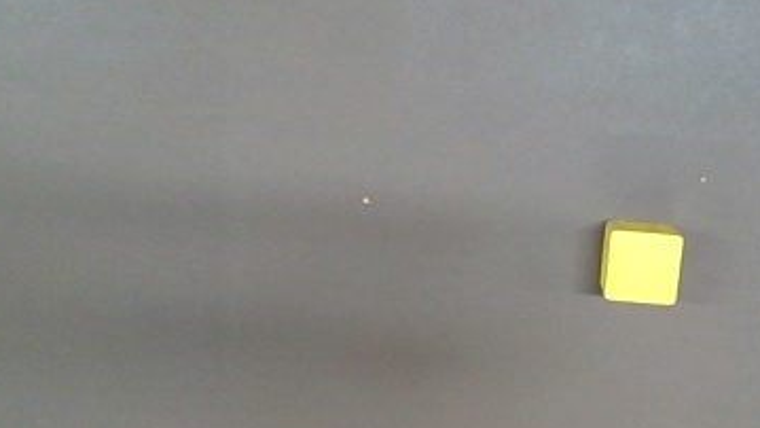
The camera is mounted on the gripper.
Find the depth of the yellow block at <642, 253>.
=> About 22 inches
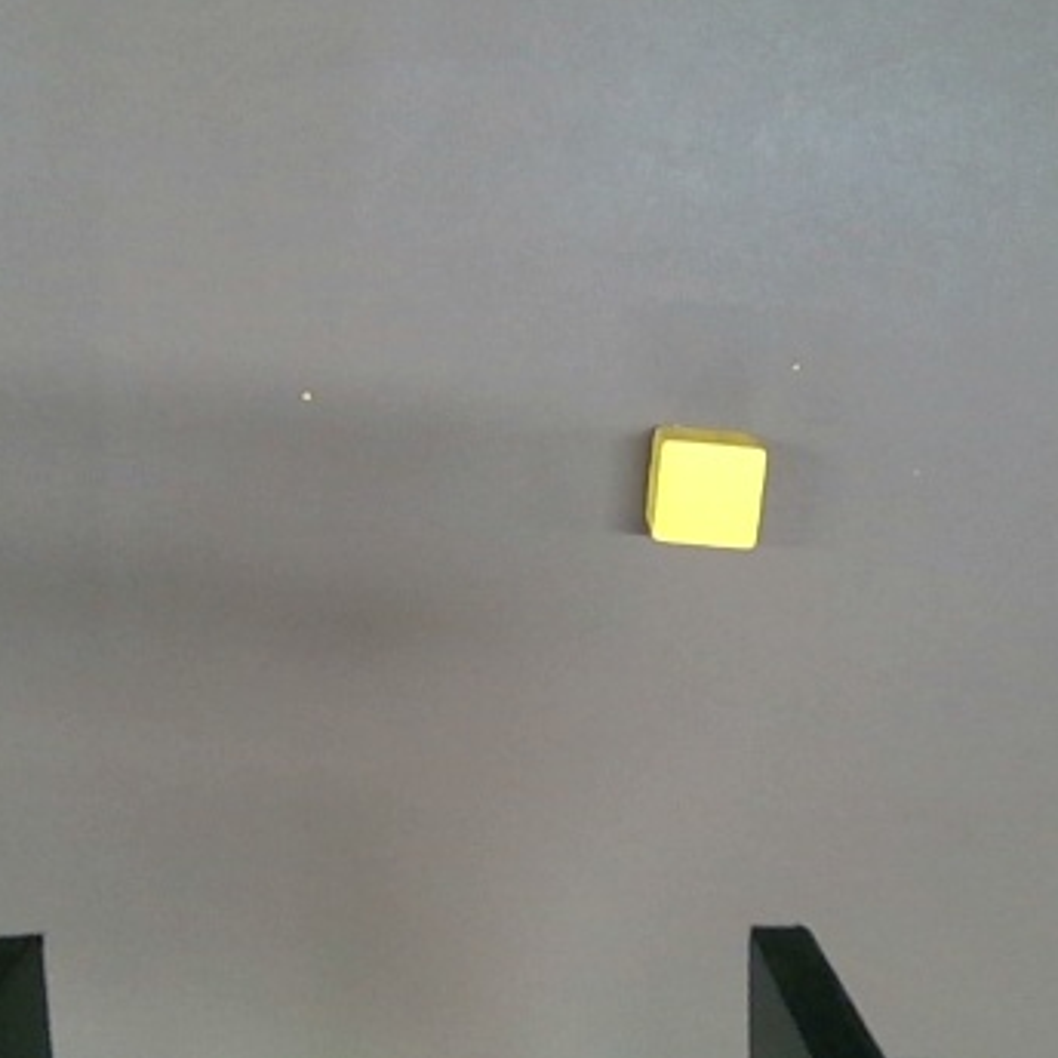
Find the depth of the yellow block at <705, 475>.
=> About 22 inches
